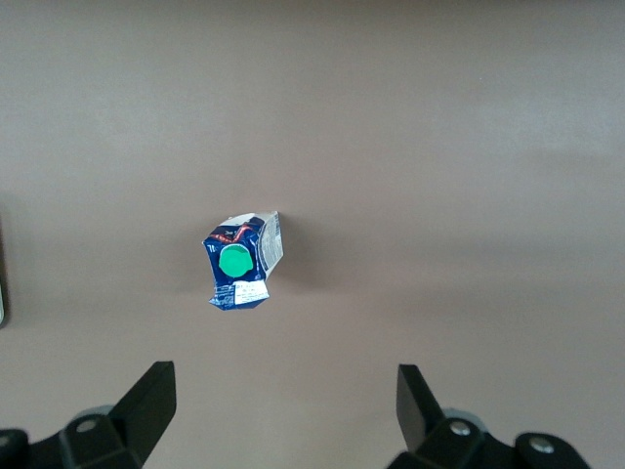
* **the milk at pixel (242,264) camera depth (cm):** 38.2
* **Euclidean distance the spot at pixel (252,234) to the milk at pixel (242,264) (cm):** 3.4
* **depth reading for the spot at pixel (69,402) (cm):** 63.0
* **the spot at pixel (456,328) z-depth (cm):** 59.7
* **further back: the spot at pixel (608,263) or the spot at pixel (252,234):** spot at pixel (608,263)
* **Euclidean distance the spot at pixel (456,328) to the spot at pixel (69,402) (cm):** 65.1
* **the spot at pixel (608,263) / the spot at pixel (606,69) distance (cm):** 28.3
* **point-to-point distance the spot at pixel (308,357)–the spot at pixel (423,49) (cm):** 49.1
